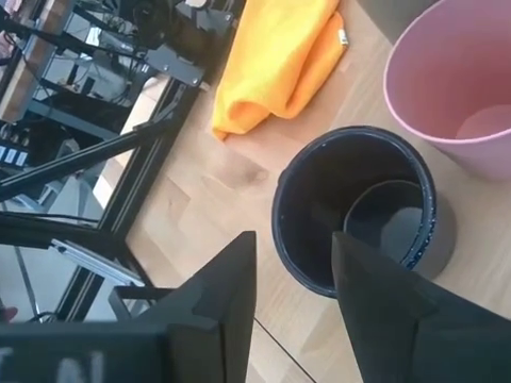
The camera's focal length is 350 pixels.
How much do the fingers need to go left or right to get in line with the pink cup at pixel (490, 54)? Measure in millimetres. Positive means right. 121
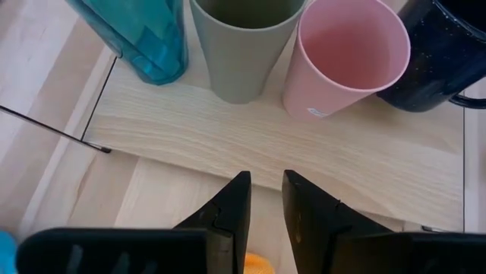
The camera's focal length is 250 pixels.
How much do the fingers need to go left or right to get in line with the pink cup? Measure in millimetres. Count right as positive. 86
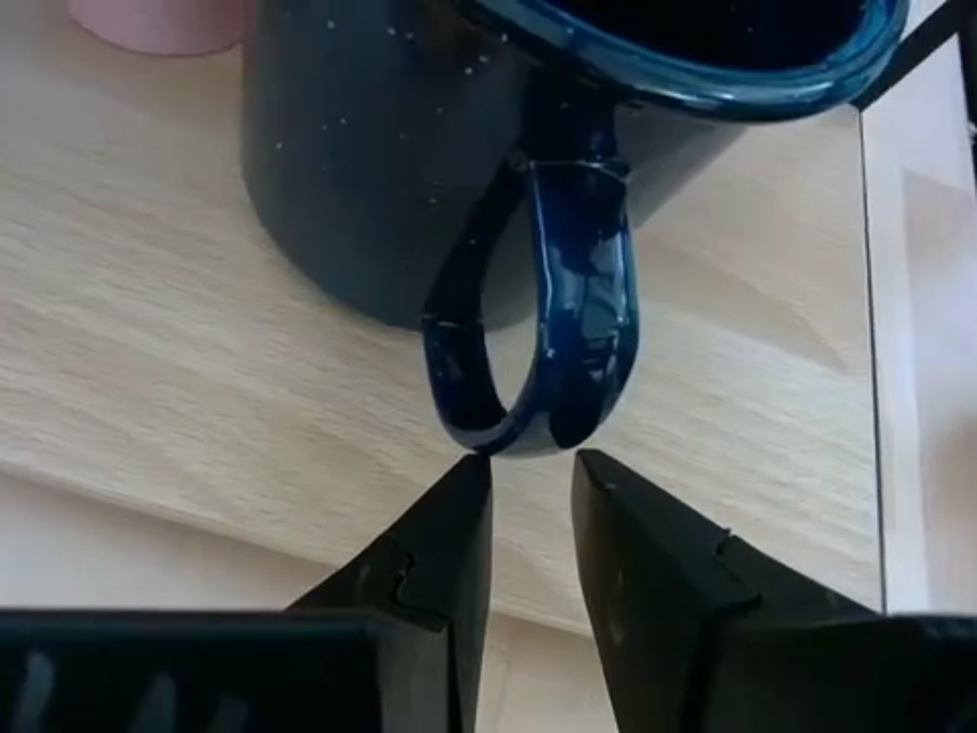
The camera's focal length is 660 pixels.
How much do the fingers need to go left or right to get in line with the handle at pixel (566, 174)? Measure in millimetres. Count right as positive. 4
